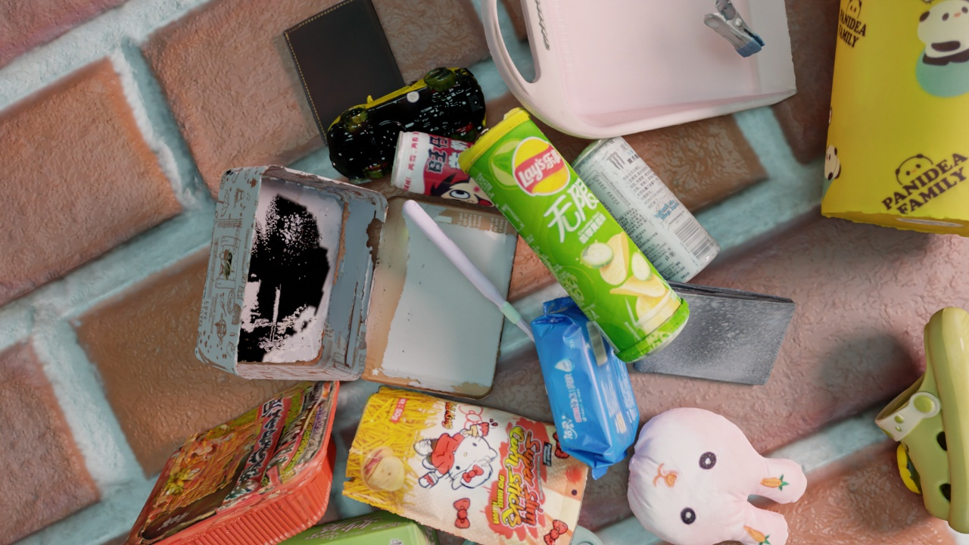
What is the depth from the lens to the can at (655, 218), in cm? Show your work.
Edge pixels: (589, 144), (701, 271)
True size parallel to the image plane ≈ 15.1 cm
Size in the image = √((701 − 589)² + (271 − 144)²) = 169 px
Focal length ≈ 690 px
Distance from the camera = focal length × true size / size in the image = 690 × 15.1 / 169 = 61.7 cm
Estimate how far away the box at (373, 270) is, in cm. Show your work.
Edge pixels: (206, 274), (503, 320)
True size parallel to the image plane ≈ 27.3 cm
Size in the image = √((503 − 206)² + (320 − 274)²) = 301 px
Distance from the camera = focal length × true size / size in the image = 690 × 27.3 / 301 = 62.6 cm
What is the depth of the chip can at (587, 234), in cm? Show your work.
Edge pixels: (486, 131), (665, 344)
True size parallel to the image plane ≈ 22.6 cm
Size in the image = √((665 − 486)² + (344 − 131)²) = 278 px
Distance from the camera = focal length × true size / size in the image = 690 × 22.6 / 278 = 56.1 cm
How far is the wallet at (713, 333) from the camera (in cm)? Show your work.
Edge pixels: (634, 362), (768, 379)
True size parallel to the image plane ≈ 11.9 cm
Size in the image = √((768 − 634)² + (379 − 362)²) = 135 px
Distance from the camera = focal length × true size / size in the image = 690 × 11.9 / 135 = 60.8 cm
